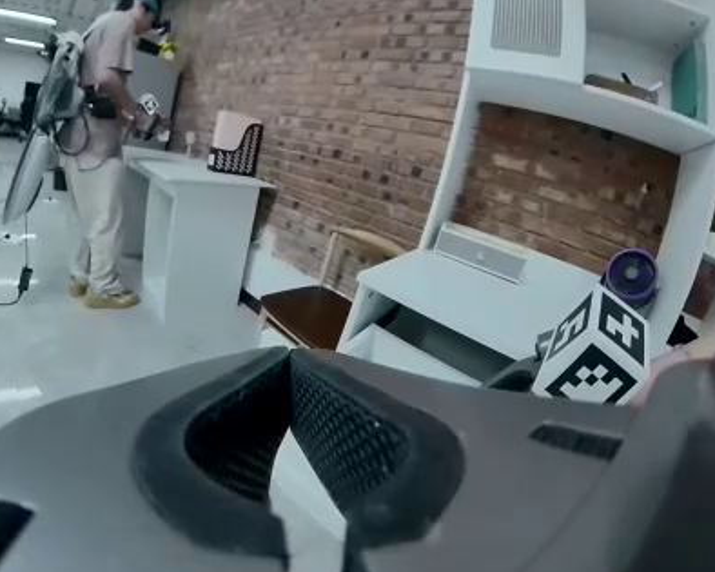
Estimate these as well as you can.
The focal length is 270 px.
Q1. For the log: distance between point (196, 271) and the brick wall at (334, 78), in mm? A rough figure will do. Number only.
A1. 1134

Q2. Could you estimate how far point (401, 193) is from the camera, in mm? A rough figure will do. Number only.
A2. 1067

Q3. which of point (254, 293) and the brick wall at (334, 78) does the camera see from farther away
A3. point (254, 293)

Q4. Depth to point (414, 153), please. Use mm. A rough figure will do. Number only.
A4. 1000

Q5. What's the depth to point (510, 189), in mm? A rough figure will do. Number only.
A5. 895

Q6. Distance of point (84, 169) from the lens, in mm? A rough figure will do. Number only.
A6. 695

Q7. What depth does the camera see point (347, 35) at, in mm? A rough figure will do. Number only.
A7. 945

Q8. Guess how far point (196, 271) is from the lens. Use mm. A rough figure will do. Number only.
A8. 1143

